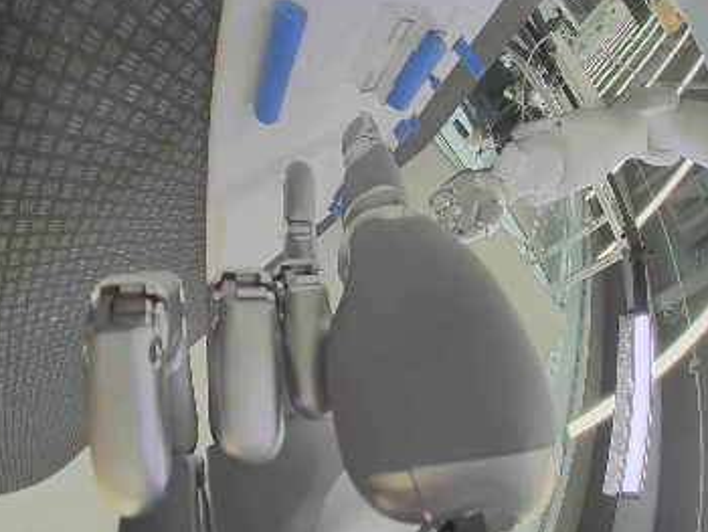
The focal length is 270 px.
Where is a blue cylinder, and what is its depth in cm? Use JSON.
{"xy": [286, 27], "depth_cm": 10.8}
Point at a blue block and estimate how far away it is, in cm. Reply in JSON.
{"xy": [462, 47], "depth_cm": 27.2}
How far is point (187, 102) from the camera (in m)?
0.118
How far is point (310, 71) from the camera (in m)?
0.166
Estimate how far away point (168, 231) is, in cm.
18.0
